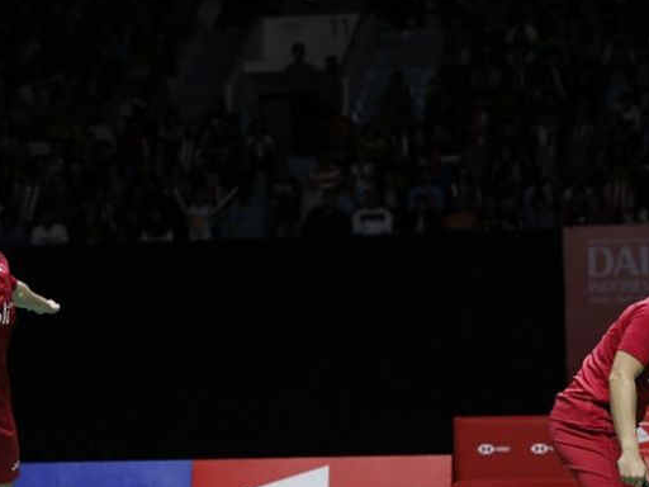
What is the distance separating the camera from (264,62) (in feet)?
120

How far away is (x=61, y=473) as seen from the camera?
18613mm

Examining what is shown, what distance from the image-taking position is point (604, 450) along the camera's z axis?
12601mm

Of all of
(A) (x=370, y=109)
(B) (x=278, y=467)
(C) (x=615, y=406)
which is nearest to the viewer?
(C) (x=615, y=406)

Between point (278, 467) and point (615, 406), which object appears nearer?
point (615, 406)

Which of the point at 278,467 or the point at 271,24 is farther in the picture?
the point at 271,24

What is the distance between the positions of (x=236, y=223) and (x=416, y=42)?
7.83 meters

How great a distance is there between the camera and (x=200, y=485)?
18515 mm

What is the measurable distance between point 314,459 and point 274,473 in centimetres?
26

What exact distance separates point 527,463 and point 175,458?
729cm

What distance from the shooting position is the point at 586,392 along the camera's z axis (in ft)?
42.0

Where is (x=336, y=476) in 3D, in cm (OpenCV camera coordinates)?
(7, 128, 1842)

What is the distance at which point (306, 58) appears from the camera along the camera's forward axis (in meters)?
37.2

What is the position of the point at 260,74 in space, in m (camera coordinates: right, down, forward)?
(-0.70, -1.84, 36.30)

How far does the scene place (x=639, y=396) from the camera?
1264 centimetres

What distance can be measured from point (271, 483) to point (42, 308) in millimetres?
4151

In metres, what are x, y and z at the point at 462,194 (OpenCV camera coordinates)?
(1.15, -0.41, 27.88)

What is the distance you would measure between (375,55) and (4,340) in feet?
76.5

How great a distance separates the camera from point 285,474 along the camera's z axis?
726 inches

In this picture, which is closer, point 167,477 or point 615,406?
point 615,406

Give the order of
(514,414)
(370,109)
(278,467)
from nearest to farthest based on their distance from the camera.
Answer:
1. (278,467)
2. (514,414)
3. (370,109)

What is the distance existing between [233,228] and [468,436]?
9145 millimetres

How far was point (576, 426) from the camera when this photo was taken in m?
12.8
